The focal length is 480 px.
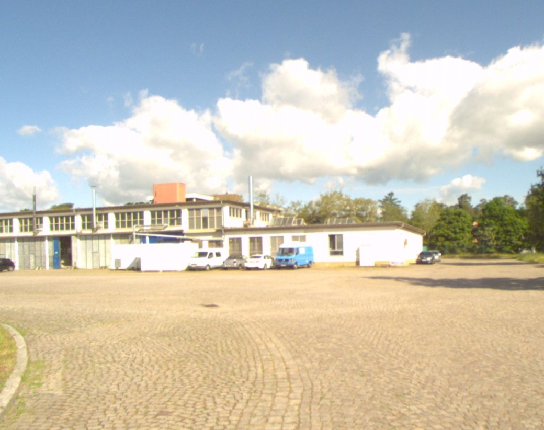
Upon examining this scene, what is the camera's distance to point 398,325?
391 inches

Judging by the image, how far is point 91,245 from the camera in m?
60.3

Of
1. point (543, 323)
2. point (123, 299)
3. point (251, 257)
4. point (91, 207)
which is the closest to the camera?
point (543, 323)

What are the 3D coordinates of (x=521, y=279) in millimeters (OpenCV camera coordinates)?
(13101, 3370, 23371)

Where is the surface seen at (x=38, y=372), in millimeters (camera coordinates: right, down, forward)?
(-3443, 2382, 7331)

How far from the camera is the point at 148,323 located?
41.3 ft

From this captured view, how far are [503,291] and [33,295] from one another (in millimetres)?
20785

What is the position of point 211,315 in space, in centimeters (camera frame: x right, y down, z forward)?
(-174, 303, 1418)

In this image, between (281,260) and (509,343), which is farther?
(281,260)

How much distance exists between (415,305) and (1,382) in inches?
395

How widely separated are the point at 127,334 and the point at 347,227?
37.7 metres

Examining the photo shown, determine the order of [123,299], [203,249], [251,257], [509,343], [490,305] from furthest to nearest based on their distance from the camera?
[251,257]
[203,249]
[123,299]
[490,305]
[509,343]

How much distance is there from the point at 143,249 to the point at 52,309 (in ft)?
106

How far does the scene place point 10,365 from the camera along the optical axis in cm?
754

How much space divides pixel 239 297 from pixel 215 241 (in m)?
35.7

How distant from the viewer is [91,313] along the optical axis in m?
14.7

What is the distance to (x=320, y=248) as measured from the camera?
148 ft

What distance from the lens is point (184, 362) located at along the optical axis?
299 inches

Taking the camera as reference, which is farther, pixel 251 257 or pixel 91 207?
pixel 91 207

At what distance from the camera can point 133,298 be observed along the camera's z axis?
20.0m

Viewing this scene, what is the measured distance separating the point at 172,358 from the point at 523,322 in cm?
709

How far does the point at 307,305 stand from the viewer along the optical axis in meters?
14.5

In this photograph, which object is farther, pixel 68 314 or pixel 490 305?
pixel 68 314
